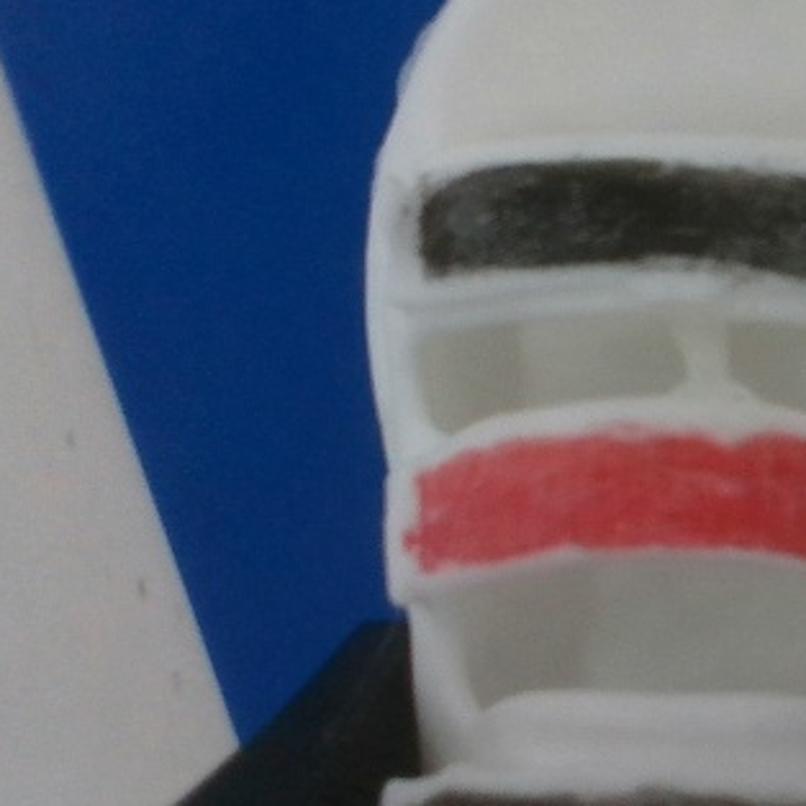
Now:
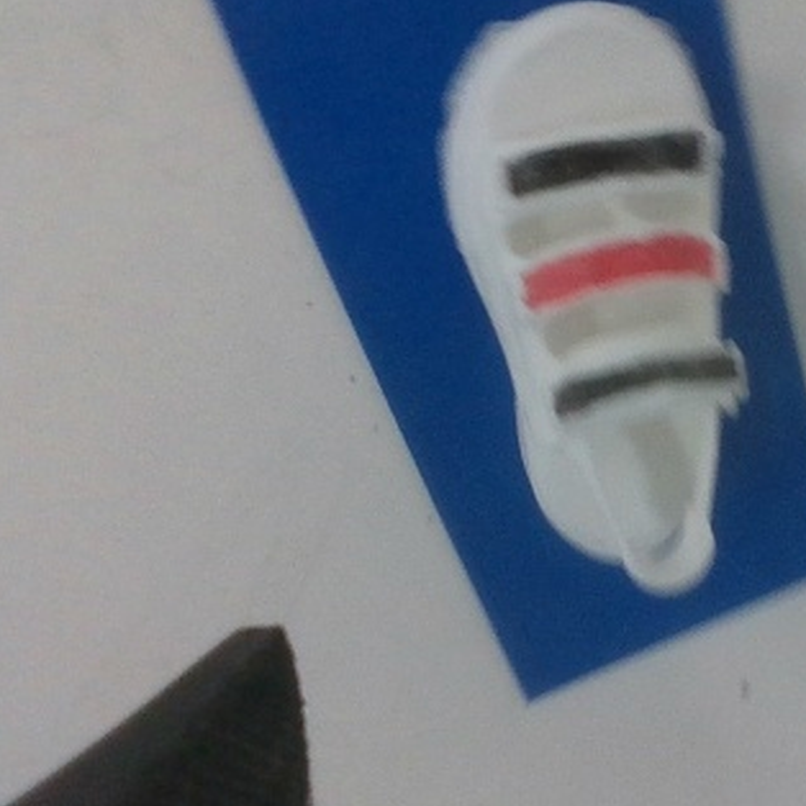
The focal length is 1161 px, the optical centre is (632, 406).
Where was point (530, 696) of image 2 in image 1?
out of view
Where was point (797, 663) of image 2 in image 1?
out of view
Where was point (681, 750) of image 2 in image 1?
out of view
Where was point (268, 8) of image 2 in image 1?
out of view
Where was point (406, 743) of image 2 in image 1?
out of view
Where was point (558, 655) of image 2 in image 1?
out of view
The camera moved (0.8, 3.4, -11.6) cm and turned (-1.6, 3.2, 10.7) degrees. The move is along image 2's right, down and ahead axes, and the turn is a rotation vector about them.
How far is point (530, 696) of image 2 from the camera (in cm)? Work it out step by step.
Same point in image 1: out of view, so can't triangulate
Depth ≈ 31.6 cm
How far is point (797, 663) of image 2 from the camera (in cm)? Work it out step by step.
Same point in image 1: out of view, so can't triangulate
Depth ≈ 34.4 cm
